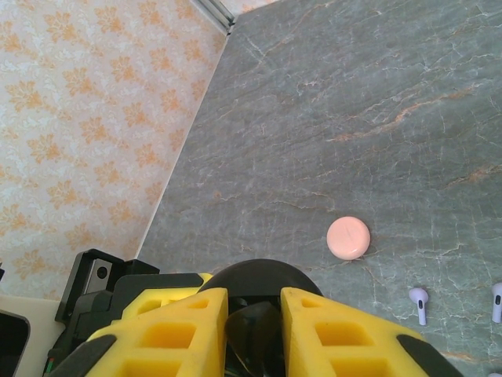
What is the position of the lavender earbud in m, measured from the camera along the axes x right, y down, z forward?
=> (0.154, 0.110, 0.283)
What is the camera-relative position of the pale pink disc, in m, with the axes x right, y down, z forward?
=> (0.105, 0.057, 0.342)
